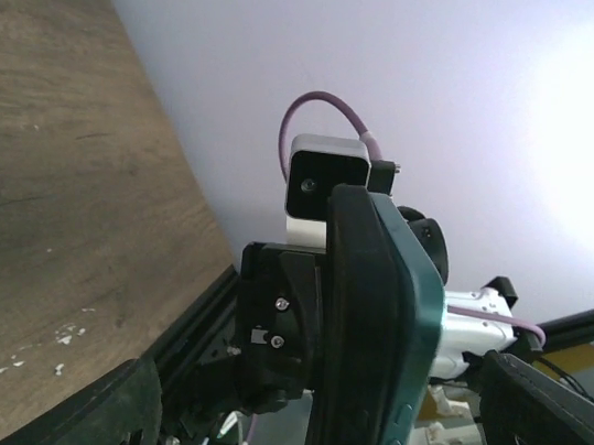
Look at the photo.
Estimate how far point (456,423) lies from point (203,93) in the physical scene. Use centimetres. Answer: 125.0 cm.
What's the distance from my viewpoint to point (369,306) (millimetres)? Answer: 95 mm.
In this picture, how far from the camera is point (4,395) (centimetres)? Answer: 33.5 cm.
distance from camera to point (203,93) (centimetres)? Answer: 76.2 cm.
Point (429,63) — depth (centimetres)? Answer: 68.0 cm.
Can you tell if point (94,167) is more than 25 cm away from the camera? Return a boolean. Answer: True
